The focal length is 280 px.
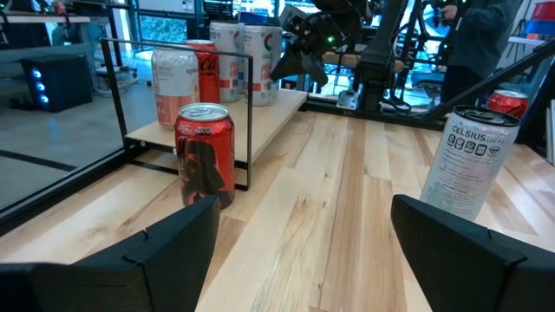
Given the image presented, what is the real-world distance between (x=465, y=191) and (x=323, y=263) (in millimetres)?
157

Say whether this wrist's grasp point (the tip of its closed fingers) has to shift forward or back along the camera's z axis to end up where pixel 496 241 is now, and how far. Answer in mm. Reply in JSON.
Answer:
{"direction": "back", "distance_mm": 42}

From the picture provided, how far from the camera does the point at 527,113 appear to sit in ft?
2.22

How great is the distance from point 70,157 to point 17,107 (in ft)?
4.83

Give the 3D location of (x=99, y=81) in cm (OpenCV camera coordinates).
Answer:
(-224.2, -94.8, 344.6)

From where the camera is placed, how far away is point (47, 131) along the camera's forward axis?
2397 millimetres

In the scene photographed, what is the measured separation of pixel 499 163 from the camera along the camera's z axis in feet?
0.86

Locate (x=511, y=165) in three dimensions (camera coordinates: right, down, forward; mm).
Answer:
(443, 15, 532)

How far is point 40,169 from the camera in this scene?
1.85 metres

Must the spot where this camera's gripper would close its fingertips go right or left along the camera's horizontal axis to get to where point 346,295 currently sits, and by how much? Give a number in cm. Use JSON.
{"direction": "right", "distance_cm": 4.9}

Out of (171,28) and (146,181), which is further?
(171,28)

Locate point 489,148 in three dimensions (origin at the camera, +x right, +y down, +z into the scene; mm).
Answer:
(189, -8, 251)

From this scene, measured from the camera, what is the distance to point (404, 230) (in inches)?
3.80

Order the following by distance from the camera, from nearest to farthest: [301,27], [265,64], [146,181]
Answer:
[146,181], [301,27], [265,64]

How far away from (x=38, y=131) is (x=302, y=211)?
2.94 metres

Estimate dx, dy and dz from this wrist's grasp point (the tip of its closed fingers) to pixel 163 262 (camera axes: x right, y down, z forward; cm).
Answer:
(-3.8, 0.6, -4.4)

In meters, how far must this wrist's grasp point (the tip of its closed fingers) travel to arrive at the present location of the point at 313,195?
0.28

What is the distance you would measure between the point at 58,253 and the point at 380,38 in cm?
69.0

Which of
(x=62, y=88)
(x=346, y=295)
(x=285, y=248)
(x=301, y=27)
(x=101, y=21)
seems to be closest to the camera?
(x=346, y=295)

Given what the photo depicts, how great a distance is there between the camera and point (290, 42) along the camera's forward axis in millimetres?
517

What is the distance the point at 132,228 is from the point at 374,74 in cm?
59.6

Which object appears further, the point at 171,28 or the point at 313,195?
the point at 171,28

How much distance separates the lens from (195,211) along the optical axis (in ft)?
0.29

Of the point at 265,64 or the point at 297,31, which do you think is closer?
the point at 297,31

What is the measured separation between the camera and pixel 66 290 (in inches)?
1.57

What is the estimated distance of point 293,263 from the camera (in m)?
0.28
